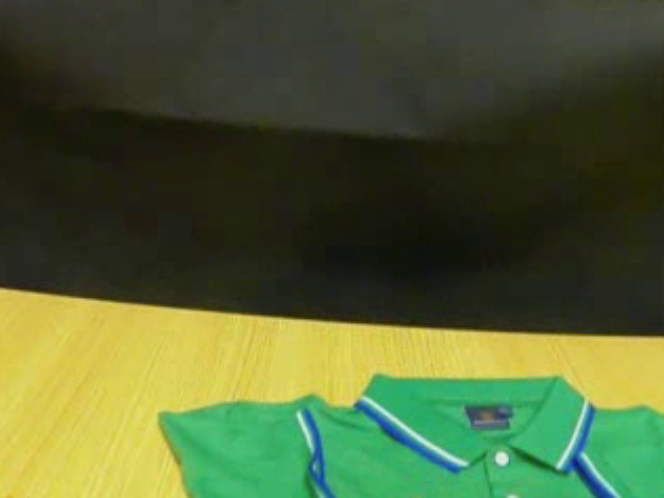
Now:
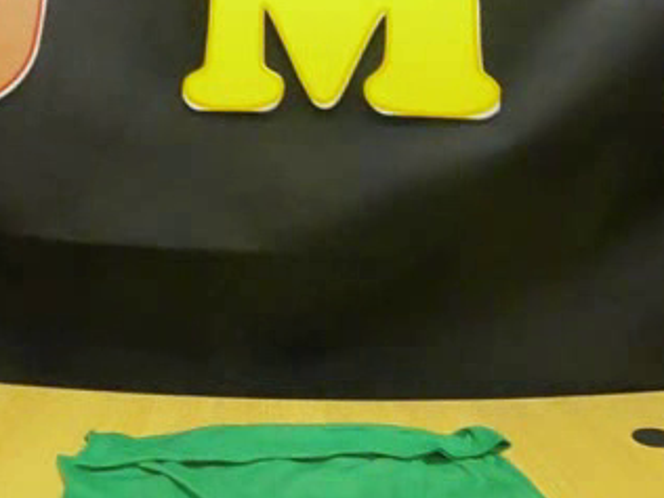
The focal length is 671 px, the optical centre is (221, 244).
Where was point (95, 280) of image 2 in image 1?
[210, 169]
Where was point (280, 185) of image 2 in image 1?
[450, 57]
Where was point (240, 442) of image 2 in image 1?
[405, 395]
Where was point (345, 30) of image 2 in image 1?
out of view
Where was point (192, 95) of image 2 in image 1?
out of view
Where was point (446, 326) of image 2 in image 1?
[643, 251]
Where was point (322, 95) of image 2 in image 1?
out of view
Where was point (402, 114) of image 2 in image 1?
out of view
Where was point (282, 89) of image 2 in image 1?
out of view
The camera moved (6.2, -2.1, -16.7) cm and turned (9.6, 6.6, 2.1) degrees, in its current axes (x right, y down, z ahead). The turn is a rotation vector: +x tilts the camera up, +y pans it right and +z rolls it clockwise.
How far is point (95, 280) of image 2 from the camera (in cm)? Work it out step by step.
Match in image 1: (210, 169)
Lens distortion: too large to triangulate
Estimated depth ~ 72.0 cm
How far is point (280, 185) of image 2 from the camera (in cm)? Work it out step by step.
Match in image 1: (450, 57)
Lens distortion: too large to triangulate
Estimated depth ~ 68.4 cm
